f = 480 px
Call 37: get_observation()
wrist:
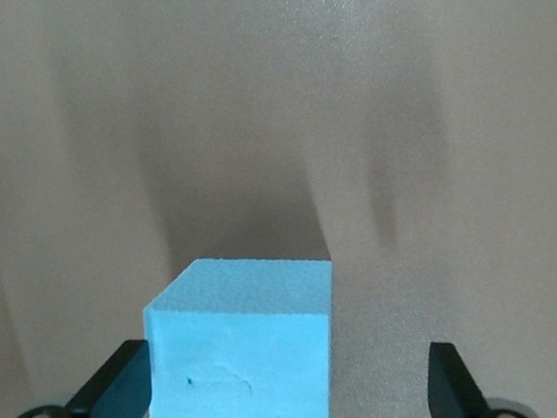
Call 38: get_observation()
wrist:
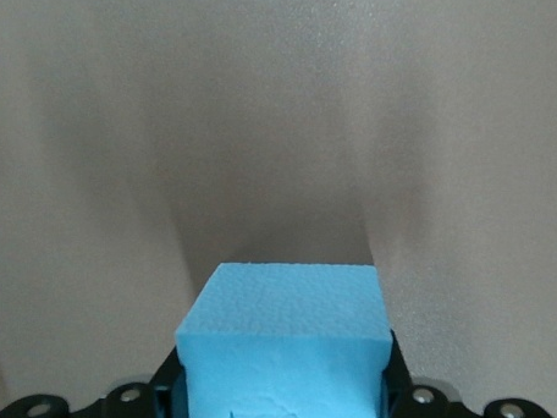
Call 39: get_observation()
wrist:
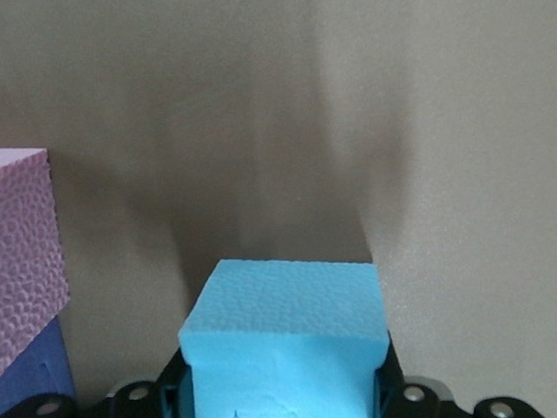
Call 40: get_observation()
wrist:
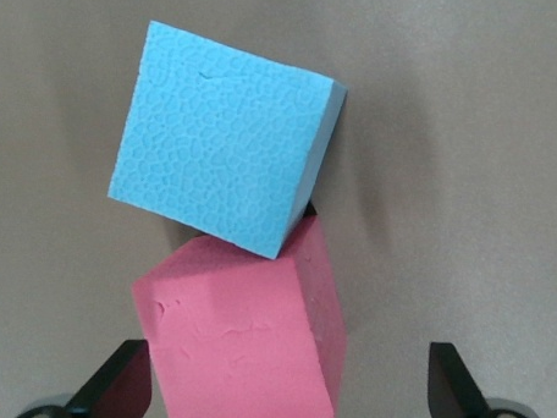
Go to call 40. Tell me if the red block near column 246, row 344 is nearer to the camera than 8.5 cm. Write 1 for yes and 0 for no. 0
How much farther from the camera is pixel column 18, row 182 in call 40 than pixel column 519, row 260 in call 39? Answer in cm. 5.6
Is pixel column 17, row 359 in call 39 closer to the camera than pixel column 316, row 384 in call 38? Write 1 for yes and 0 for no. 0
